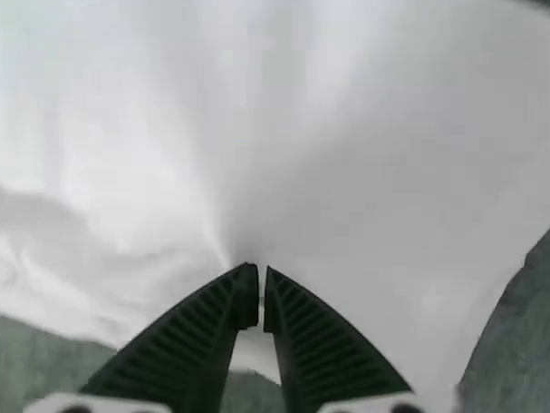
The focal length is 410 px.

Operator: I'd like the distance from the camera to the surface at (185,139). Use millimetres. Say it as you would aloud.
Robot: one hundred thirty-five millimetres
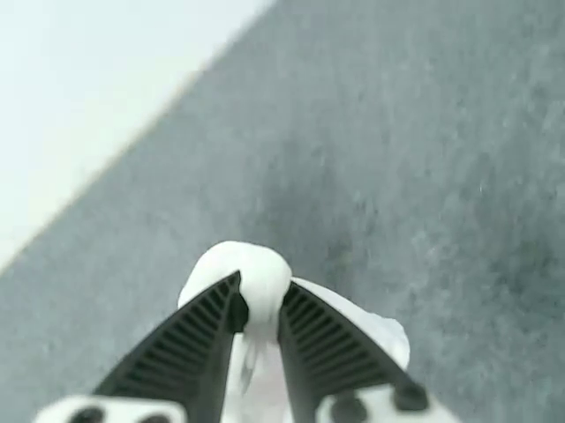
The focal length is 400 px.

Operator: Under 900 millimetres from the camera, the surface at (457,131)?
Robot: yes
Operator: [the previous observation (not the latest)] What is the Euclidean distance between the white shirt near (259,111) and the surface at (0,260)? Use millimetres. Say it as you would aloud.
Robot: one hundred five millimetres
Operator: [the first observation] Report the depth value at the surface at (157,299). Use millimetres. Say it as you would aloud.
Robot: one hundred forty-four millimetres
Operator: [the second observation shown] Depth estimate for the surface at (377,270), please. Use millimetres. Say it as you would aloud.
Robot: three hundred thirty-four millimetres
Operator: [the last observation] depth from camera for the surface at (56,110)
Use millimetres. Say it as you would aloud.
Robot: three hundred sixty-five millimetres
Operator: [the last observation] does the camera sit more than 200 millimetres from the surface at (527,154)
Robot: yes
